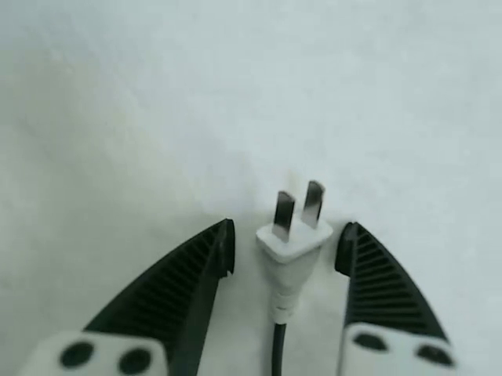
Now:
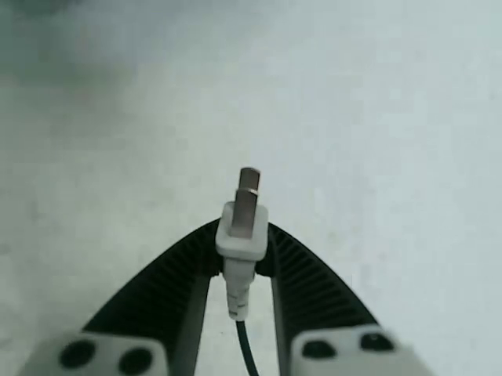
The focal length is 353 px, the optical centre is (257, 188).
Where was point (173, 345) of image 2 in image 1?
on the gripper
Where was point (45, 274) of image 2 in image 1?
out of view
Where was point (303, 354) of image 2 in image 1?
on the gripper
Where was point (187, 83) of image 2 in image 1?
out of view
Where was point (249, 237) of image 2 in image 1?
moved
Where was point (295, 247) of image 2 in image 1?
on the gripper
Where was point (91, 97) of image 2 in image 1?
out of view
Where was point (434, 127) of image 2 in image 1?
out of view
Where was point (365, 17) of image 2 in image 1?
out of view
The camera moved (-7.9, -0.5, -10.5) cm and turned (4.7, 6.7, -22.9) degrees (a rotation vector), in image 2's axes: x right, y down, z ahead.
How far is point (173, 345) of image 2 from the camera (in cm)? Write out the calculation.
Match in image 1: it moves with the camera, so can't triangulate
Estimated depth ≈ 7.8 cm
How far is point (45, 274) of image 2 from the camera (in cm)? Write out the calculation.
Match in image 1: out of view, so can't triangulate
Estimated depth ≈ 23.9 cm
